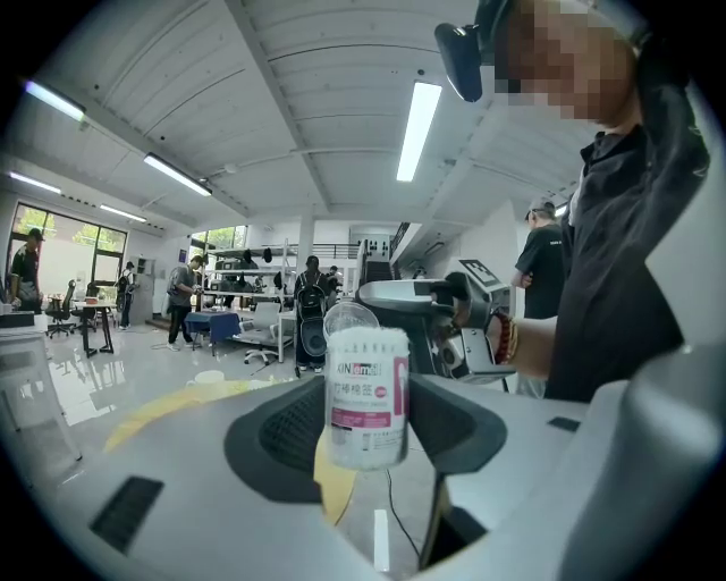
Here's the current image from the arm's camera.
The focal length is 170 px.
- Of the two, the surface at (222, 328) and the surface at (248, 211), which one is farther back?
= surface at (248, 211)
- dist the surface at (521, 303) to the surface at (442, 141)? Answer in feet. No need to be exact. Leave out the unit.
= 9
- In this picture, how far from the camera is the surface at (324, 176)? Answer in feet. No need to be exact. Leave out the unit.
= 8
